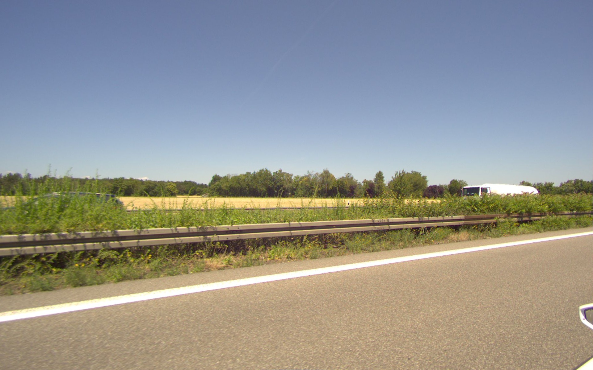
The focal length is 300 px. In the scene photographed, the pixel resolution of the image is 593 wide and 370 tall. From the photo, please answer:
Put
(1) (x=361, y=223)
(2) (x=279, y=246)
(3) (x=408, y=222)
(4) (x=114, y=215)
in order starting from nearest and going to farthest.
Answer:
(4) (x=114, y=215)
(2) (x=279, y=246)
(1) (x=361, y=223)
(3) (x=408, y=222)

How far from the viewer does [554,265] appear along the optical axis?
621 centimetres

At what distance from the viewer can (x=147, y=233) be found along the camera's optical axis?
217 inches

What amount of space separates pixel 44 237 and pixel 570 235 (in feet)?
47.6

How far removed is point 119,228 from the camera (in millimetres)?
5283

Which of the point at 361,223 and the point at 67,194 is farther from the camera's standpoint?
the point at 361,223

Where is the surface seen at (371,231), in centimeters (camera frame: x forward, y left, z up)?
(864, -207, -121)

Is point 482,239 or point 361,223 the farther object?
point 482,239

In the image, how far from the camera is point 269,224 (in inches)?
262

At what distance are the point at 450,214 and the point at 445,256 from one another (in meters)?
3.76

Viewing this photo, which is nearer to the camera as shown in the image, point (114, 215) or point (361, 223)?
point (114, 215)

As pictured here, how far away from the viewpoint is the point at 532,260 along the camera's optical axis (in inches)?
261

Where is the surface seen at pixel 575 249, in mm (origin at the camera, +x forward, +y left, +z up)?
(7916, -7196, -1570)

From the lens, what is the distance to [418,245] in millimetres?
8075

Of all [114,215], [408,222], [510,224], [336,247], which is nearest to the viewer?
[114,215]

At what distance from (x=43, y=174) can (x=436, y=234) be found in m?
9.75

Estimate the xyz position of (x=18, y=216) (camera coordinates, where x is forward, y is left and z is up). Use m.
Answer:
(4.92, 4.53, -0.45)

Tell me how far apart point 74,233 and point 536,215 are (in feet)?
52.9

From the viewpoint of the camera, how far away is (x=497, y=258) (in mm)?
6760

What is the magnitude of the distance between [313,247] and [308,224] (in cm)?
54

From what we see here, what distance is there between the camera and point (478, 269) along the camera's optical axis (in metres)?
5.78

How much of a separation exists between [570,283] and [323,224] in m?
4.64

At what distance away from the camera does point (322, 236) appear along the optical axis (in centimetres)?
807
